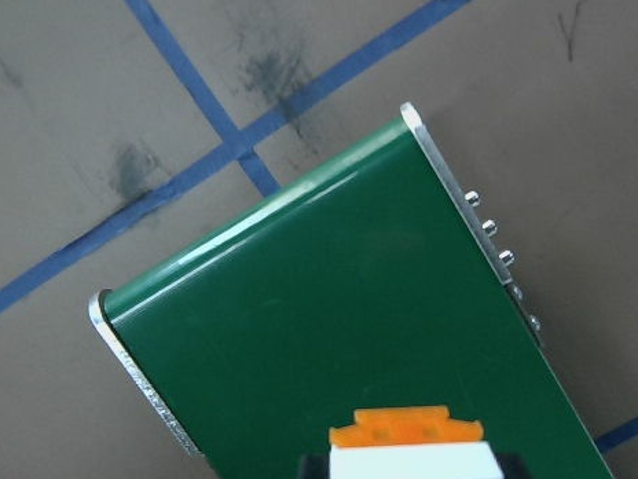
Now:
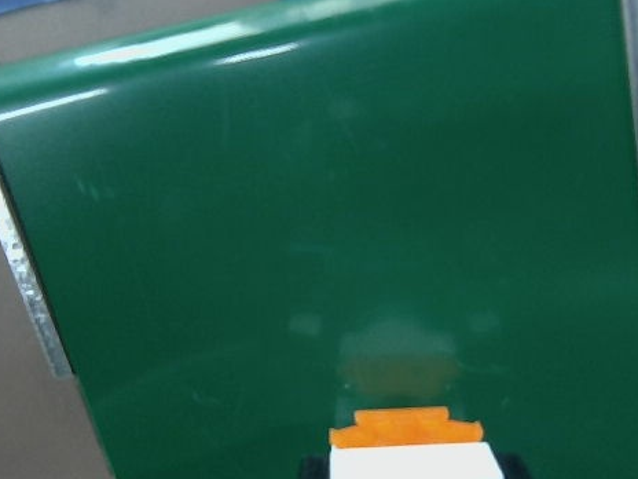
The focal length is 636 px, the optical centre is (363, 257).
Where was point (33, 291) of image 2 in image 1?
[164, 410]
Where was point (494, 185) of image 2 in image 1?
[394, 272]
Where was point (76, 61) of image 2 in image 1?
[151, 280]
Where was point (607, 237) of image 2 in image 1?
[471, 280]
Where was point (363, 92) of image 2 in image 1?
[304, 247]
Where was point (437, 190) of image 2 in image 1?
[364, 285]
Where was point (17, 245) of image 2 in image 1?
[149, 387]
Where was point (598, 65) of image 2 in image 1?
[426, 191]
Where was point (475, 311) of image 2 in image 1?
[409, 346]
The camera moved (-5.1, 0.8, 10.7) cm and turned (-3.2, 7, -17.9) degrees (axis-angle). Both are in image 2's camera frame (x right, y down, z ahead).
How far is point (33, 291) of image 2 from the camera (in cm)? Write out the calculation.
In image 1: (164, 410)
Lens distortion: small
With the camera's turn undone = (164, 410) rotated by (3.2, -7, 17.9) degrees = (44, 297)
Shift in x = 44 − 33 = 11 px
Pixels from centre = 44 − 363 = -319 px
Depth = (focal length × move right − pixels from centre × move ahead) / shift = (636 × (-5.1) − (-319) × 10.7) / 11 = (-3243.6 − (-3413.3)) / 11 = 169.7 / 11 = 15.4 cm
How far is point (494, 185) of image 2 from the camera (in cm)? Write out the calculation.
In image 1: (394, 272)
Lens distortion: small
With the camera's turn undone = (394, 272) rotated by (3.2, -7, 17.9) degrees = (317, 234)
Shift in x = 317 − 494 = -177 px
Pixels from centre = 317 − 363 = -46 px
Depth = (focal length × move right − pixels from centre × move ahead) / shift = (636 × (-5.1) − (-46) × 10.7) / (-177) = (-3243.6 − (-492.2)) / (-177) = -2751.4 / (-177) = 15.5 cm
